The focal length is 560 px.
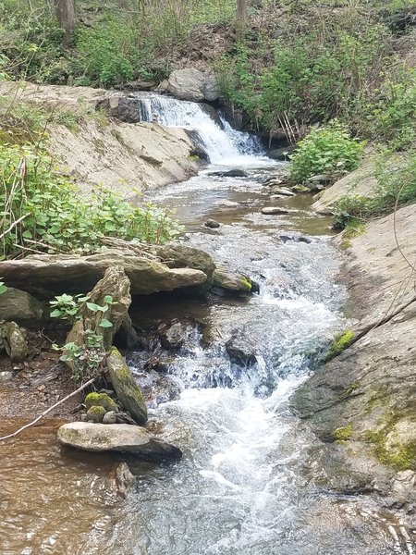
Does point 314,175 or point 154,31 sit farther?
point 154,31

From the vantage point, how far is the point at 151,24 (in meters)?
20.1

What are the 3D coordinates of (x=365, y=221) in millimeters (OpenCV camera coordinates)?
(2374, -842, 8469)

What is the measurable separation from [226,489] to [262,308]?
2.84 meters

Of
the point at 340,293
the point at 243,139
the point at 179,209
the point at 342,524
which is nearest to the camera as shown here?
the point at 342,524

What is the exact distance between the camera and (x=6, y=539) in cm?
305

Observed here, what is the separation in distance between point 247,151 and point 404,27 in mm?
6556

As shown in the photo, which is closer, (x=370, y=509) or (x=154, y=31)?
(x=370, y=509)

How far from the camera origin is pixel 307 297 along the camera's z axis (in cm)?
666

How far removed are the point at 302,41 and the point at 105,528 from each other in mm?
16769

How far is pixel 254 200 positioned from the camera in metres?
11.4

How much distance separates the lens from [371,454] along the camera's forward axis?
3754 millimetres

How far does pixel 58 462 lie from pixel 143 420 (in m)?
0.78

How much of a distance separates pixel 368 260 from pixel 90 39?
1500 cm

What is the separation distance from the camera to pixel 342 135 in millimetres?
12227

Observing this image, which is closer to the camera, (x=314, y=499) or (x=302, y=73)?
(x=314, y=499)

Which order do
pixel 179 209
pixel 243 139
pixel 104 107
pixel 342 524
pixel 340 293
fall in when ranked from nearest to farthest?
1. pixel 342 524
2. pixel 340 293
3. pixel 179 209
4. pixel 104 107
5. pixel 243 139

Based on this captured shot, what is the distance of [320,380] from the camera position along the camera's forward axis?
4.79 metres

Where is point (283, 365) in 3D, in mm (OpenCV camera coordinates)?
(714, 837, 5328)

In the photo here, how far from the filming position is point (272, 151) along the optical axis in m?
16.8

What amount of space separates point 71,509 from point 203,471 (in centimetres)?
98

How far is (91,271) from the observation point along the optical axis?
5.18 m

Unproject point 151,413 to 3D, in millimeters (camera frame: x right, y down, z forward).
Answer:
(-464, 1106, 4594)
